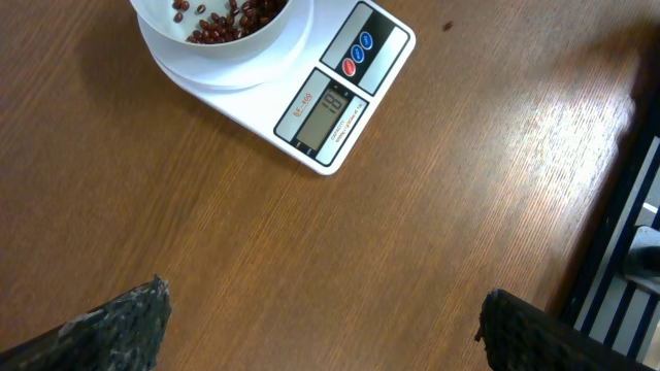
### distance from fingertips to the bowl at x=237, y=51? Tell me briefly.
7.9 inches.

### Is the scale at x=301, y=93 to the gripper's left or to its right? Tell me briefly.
Left, no doubt.

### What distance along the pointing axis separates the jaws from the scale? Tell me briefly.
The scale: 8.4 inches.

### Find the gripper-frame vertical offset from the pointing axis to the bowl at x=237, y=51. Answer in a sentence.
Go 2.1 inches up.

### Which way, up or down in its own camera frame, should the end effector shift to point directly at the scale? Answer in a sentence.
Camera frame says up.

